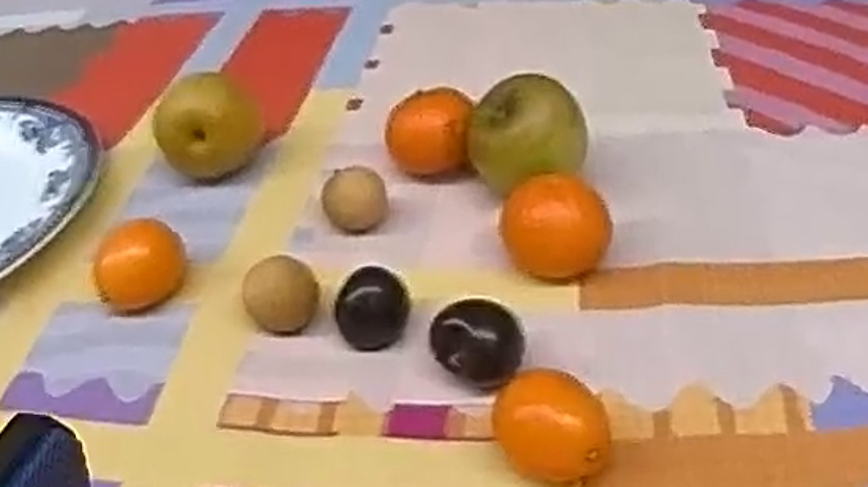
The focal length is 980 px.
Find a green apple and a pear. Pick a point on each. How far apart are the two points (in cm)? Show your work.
Green apple: pixel (527, 131), depth ≈ 38.2 cm
Pear: pixel (209, 123), depth ≈ 41.3 cm
Offset in the image plane ≈ 13.7 cm
Depth offset = 41.3 − 38.2 = 3.1 cm
Distance = √(offset in the image plane² + depth offset²) = √(13.7² + 3.1²) = 14.0 cm
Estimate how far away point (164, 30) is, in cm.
60.3
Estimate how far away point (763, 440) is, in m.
0.280
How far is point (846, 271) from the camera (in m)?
0.348
